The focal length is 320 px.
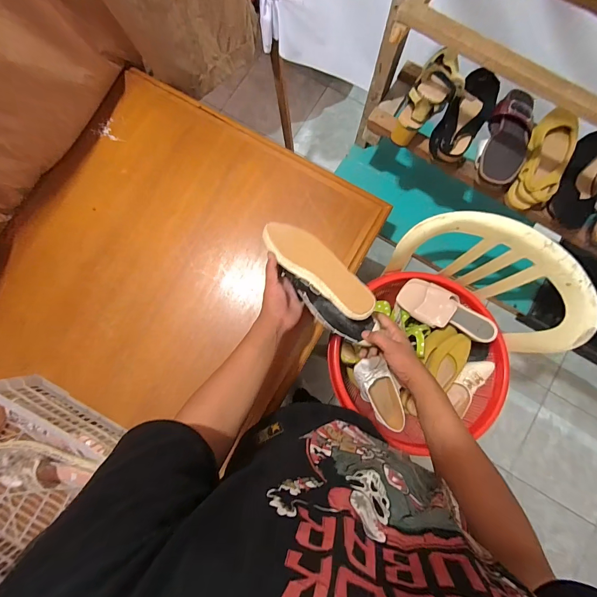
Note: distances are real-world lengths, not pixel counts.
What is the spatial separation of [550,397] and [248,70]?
2.01m

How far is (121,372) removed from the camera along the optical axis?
70.8cm

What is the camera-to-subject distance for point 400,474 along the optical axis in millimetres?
368

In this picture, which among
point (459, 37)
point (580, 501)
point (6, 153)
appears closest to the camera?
point (459, 37)

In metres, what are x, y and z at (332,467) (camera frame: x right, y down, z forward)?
(0.035, 0.177, 0.340)

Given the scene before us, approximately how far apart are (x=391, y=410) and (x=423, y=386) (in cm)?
38.6

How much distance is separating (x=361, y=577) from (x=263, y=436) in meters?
0.36

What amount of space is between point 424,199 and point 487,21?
1.275 ft

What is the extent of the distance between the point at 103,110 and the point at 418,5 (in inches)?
28.52

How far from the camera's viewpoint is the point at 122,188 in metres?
0.76

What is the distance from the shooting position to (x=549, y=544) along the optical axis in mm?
1292

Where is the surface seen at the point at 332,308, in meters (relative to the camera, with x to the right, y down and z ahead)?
(0.061, 0.018, 0.580)

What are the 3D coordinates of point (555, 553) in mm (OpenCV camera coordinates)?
(995, 985, 1274)

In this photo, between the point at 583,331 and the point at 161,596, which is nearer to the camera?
the point at 161,596

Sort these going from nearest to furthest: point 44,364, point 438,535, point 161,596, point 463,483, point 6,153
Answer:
point 161,596
point 438,535
point 463,483
point 6,153
point 44,364

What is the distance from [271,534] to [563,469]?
1663 millimetres

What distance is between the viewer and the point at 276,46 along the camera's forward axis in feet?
2.68

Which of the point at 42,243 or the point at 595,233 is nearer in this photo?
the point at 595,233

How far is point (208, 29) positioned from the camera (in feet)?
2.56

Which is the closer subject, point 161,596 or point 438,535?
point 161,596

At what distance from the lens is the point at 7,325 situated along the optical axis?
0.73 m

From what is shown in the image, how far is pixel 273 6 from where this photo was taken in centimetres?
73.0

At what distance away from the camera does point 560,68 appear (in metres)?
0.65
